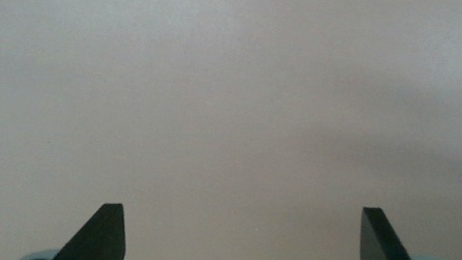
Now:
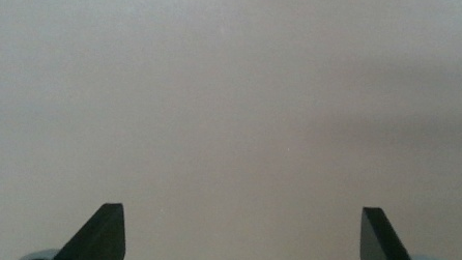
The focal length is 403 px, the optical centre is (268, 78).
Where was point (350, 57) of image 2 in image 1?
[332, 151]
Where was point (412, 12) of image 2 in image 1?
[398, 118]
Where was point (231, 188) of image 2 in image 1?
[195, 259]
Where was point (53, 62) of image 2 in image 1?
[38, 107]
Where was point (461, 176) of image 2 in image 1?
out of view
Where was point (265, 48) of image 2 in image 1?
[251, 128]
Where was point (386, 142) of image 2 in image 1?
[355, 238]
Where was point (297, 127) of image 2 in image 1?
[270, 210]
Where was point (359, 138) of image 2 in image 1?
[329, 230]
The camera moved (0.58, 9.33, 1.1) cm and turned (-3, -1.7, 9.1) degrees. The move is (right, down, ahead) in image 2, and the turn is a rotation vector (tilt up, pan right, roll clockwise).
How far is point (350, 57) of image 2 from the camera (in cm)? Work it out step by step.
Same point in image 1: (332, 151)
Lens distortion: small
Without the rotation = (332, 151) rotated by (3, 1.7, -9.1) degrees = (353, 118)
Disparity in y = 118 − 57 = 61 px
Pixels from centre = 118 − 78 = 40 px
Depth = (focal length × move down − pixels from centre × move ahead) ÷ disparity = (403 × 9.33 − 40 × 1.1) ÷ 61 = (3759.99 − 44) ÷ 61 = 3715.99 ÷ 61 = 60.9 cm
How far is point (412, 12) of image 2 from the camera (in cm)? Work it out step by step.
Same point in image 1: (398, 118)
Lens distortion: small
Without the rotation = (398, 118) rotated by (3, 1.7, -9.1) degrees = (414, 75)
Disparity in y = 75 − 12 = 63 px
Pixels from centre = 75 − 78 = -3 px
Depth = (focal length × move down − pixels from centre × move ahead) ÷ disparity = (403 × 9.33 − (-3) × 1.1) ÷ 63 = (3759.99 − (-3.3)) ÷ 63 = 3763.29 ÷ 63 = 59.7 cm
